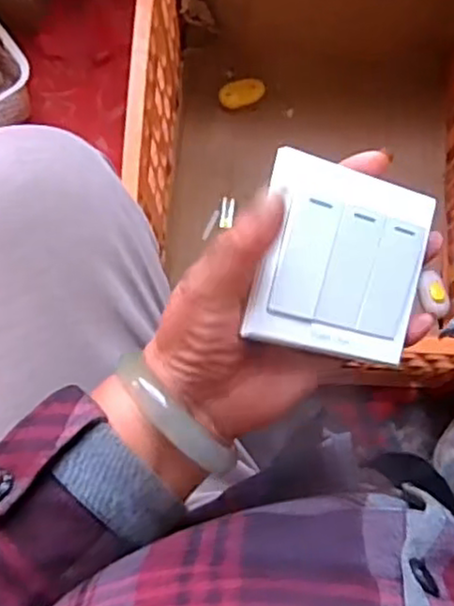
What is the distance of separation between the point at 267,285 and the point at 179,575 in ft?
0.402

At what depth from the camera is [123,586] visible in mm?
259

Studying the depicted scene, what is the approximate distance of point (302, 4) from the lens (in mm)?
871

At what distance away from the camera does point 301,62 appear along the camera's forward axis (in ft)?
2.969

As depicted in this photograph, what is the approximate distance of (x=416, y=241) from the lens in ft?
1.043

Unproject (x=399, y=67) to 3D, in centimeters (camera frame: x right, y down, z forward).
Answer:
(24.0, -32.6, 92.6)

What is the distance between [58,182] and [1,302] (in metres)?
0.076

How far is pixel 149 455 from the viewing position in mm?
309

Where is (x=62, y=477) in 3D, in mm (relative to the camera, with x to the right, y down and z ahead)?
(-69, 75, 298)

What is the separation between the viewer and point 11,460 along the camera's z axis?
0.306 m

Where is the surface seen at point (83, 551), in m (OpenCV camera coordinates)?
(-0.061, 0.107, 0.300)

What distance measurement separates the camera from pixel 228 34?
34.73 inches

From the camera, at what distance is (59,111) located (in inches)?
36.16

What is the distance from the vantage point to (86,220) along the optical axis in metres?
0.413
